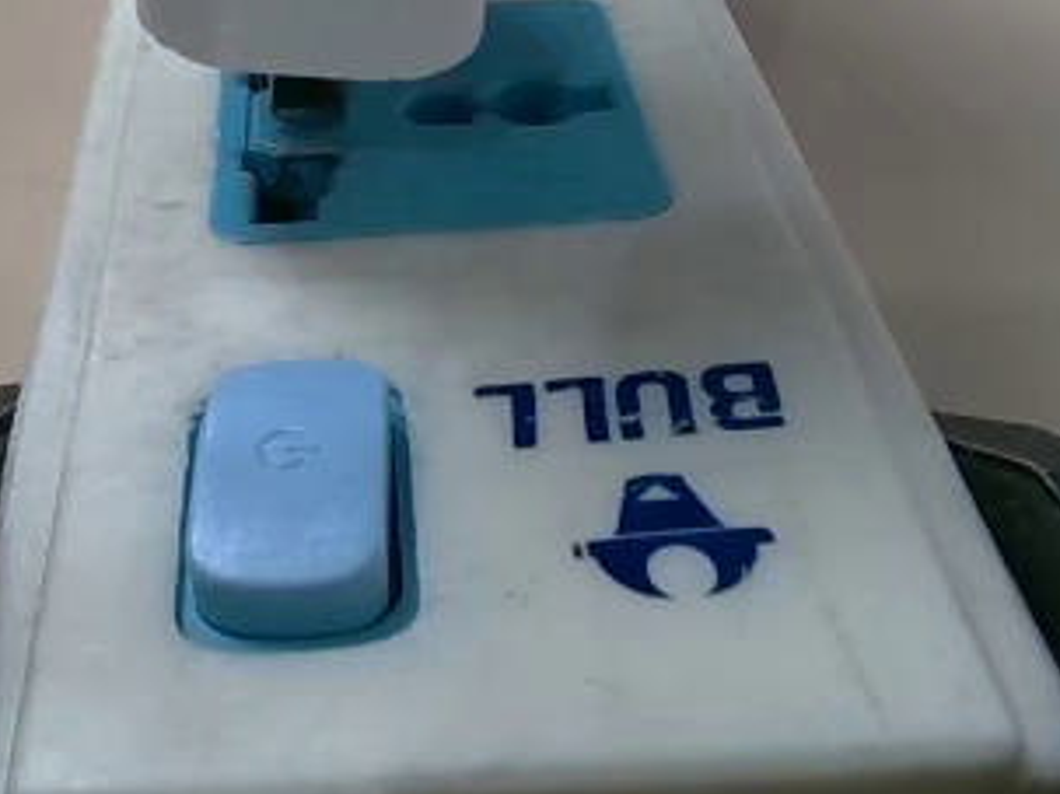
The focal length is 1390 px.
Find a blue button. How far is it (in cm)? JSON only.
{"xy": [295, 533], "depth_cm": 6.9}
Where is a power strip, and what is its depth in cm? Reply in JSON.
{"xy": [715, 704], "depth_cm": 6.4}
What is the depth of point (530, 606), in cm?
6.8
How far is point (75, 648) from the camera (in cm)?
6.7
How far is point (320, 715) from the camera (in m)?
0.065
